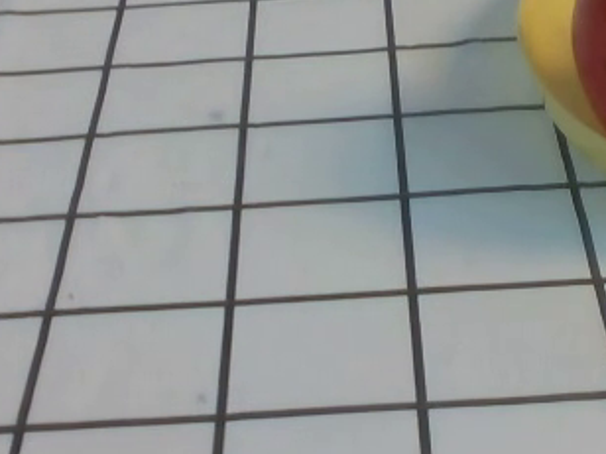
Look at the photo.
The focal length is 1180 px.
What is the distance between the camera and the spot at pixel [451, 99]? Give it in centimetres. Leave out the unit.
37.7
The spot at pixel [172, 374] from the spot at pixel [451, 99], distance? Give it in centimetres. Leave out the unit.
13.7
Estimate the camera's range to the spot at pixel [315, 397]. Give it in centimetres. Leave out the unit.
28.7
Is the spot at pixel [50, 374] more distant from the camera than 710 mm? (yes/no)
No.
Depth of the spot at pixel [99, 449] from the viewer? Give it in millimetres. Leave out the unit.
282
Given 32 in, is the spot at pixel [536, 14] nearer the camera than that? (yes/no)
Yes.
